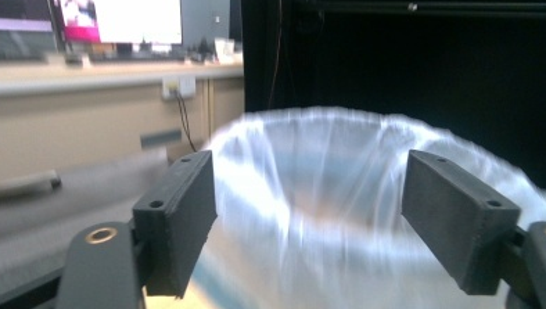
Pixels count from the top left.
At which pixel can you see the liner, and how far away, in cm?
Answer:
(331, 216), 36 cm
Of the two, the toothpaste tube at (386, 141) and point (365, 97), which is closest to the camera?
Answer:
No toothpaste tube in view, so I can't say.
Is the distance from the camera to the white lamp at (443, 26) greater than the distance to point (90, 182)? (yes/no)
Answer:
I'd need a view that shows the white lamp, and this one doesn't.
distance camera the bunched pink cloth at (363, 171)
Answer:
There isn't a bunched pink cloth in this view.
